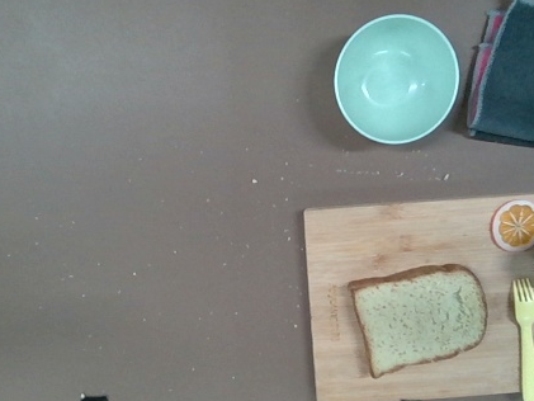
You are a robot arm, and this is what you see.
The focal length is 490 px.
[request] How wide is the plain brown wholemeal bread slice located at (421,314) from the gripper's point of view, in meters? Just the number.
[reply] 0.139
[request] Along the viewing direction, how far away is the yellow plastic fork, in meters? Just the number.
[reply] 0.549
